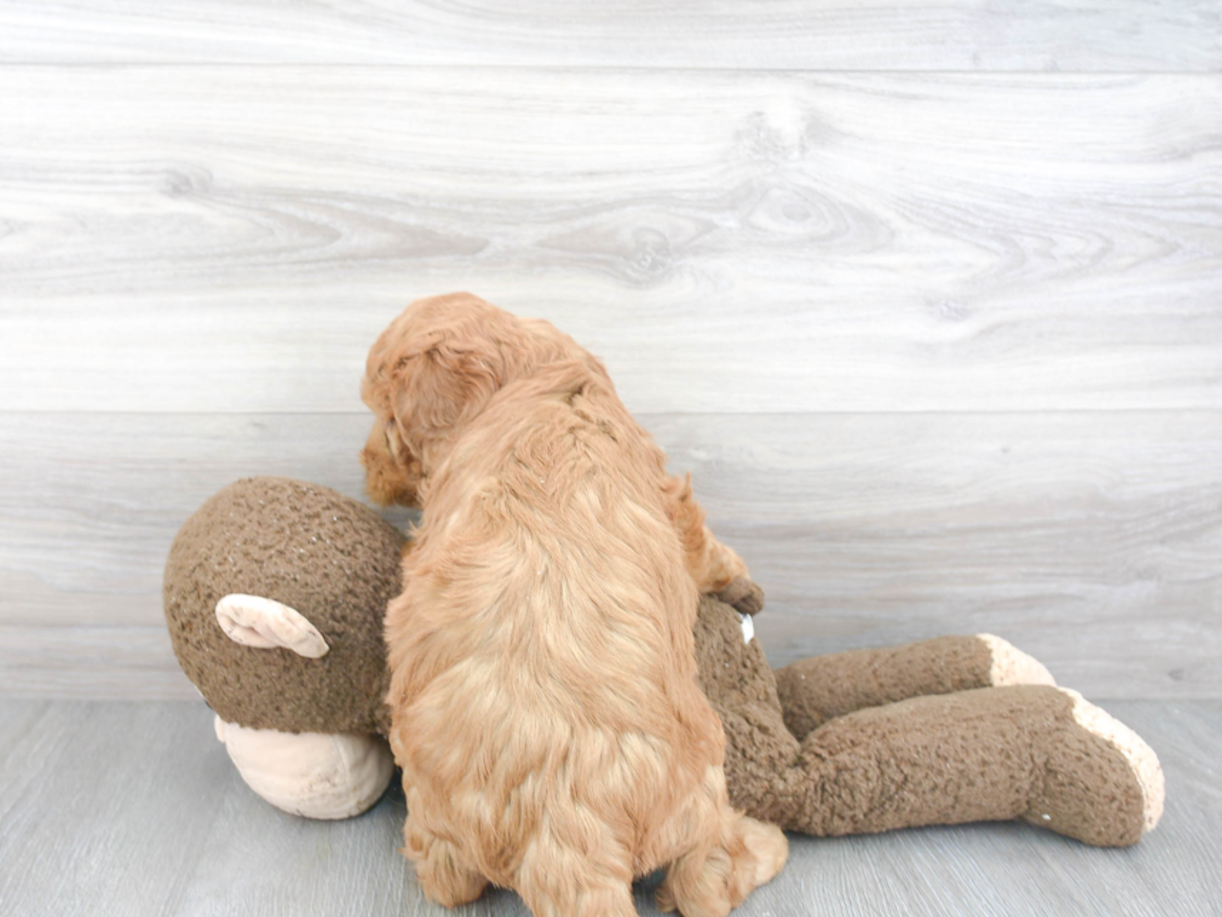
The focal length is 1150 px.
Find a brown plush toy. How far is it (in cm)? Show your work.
Location: (784, 728)
Opposite edges: (171, 613), (1162, 785)
Apparent size = √((1162 − 171)² + (785 − 613)²) = 1006 px
Actual size ≈ 60.0 cm
Distance = focal length × actual size / apparent size = 1150 × 60.0 / 1006 = 68.6 cm
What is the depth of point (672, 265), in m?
0.783
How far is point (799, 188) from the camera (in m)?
0.773
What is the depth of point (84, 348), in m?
0.802
